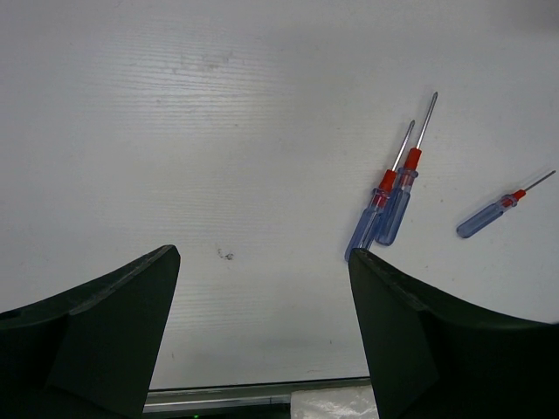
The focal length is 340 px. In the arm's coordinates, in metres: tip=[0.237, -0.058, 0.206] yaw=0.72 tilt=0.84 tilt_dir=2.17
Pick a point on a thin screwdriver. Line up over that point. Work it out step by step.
Thin screwdriver: pixel (498, 209)
Going straight down, the gripper lands at: (243, 221)
Error right in the picture ≈ 0.270 m
Error up in the picture ≈ 0.014 m
Picture right, in the arm's axes = (cos(yaw), sin(yaw)) = (cos(0.72), sin(0.72)) = (0.752, 0.659)
Picture up, in the arm's axes = (-sin(yaw), cos(yaw)) = (-0.659, 0.752)
Move = error right * picture right + error up * picture up = 0.270 * (0.752, 0.659) + 0.014 * (-0.659, 0.752) = (0.194, 0.188) m
New position = tip + move = (0.237, -0.058) + (0.194, 0.188) = (0.431, 0.130) m
Length of the move = sqrt(0.194^2 + 0.188^2) = 0.270 m
Lined up before the move (within 0.02 m)? 0.270 >= 0.02, so no
